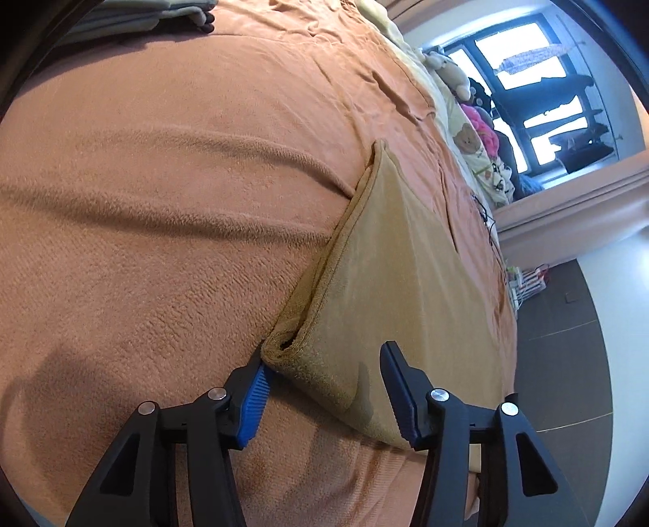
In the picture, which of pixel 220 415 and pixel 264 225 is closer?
pixel 220 415

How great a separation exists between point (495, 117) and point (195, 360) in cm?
254.0

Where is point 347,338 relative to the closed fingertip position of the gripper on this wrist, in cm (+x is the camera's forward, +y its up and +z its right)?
(-0.2, 0.4, 1.1)

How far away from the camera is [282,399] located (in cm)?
11.1

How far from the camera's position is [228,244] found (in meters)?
0.116

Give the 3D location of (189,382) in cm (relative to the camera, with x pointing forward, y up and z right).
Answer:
(8.5, -4.2, -5.6)

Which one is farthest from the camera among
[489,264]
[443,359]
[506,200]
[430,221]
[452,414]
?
[506,200]

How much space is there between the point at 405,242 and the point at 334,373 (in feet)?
0.478

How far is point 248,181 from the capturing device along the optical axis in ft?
0.441

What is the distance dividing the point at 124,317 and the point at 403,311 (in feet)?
0.573

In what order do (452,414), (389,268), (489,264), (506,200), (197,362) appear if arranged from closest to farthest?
1. (452,414)
2. (197,362)
3. (389,268)
4. (489,264)
5. (506,200)

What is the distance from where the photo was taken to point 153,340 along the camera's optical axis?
0.260ft

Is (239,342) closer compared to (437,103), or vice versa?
(239,342)

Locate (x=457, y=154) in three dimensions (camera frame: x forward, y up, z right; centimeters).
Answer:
(106.2, 66.0, 68.5)

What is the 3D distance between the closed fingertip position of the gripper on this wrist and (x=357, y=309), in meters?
0.028

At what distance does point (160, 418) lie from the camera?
60mm

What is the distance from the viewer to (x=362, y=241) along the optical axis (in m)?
0.170

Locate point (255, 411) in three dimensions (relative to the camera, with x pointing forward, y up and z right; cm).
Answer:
(7.7, -4.7, -2.5)

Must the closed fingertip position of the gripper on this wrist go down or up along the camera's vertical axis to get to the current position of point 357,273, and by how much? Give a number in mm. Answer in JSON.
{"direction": "up", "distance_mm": 39}

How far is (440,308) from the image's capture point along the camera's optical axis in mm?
258

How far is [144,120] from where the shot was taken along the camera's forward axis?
0.089 meters

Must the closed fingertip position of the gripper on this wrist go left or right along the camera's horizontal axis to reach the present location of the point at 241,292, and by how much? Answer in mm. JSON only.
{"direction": "left", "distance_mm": 41}

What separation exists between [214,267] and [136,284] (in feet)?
0.125

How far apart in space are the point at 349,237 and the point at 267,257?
0.188 ft

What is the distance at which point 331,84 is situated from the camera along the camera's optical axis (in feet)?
0.902

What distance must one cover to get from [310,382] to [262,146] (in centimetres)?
14.6

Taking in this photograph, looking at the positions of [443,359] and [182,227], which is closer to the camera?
[182,227]
